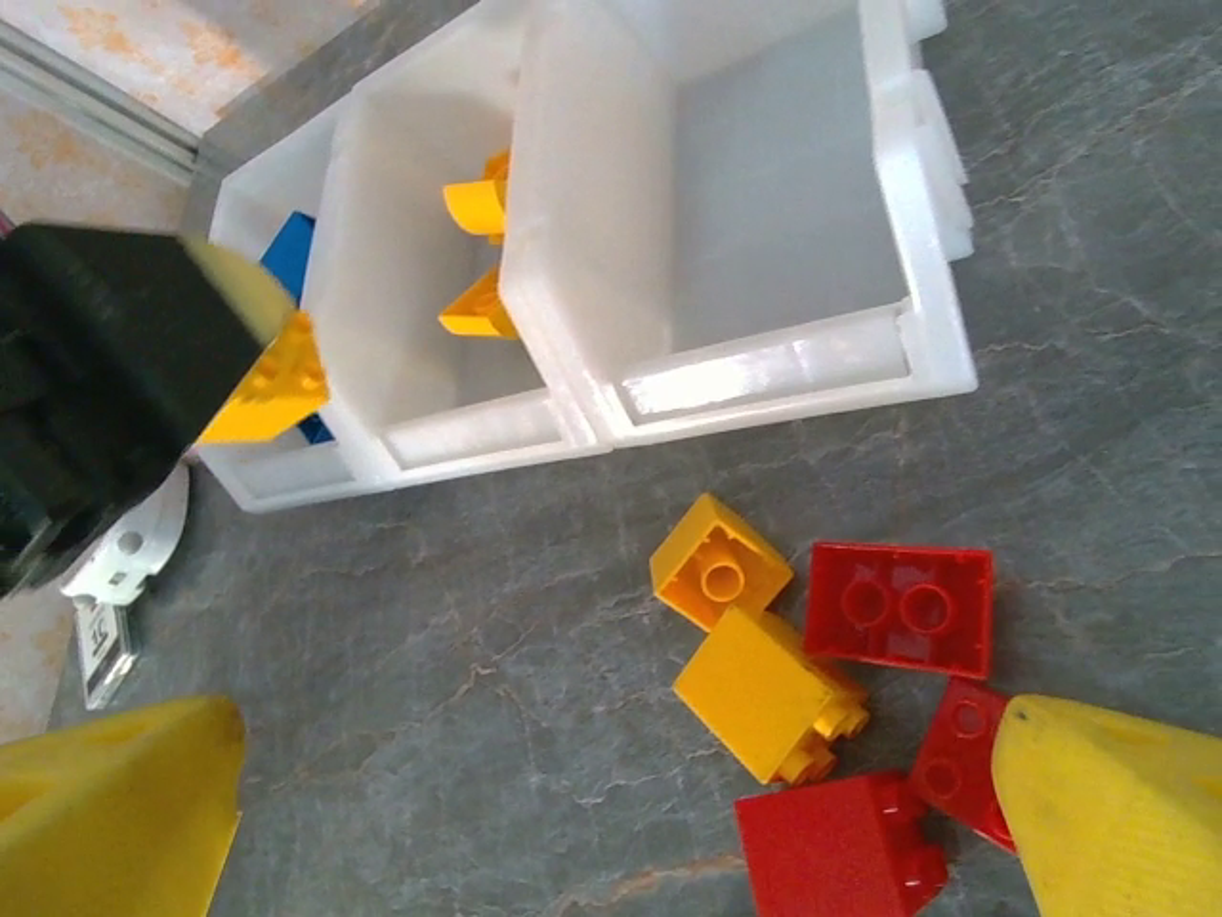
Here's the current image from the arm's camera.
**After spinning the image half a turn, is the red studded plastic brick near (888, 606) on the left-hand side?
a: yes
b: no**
a

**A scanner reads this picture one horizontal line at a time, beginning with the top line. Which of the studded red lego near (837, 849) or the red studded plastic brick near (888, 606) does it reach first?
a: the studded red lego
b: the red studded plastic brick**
b

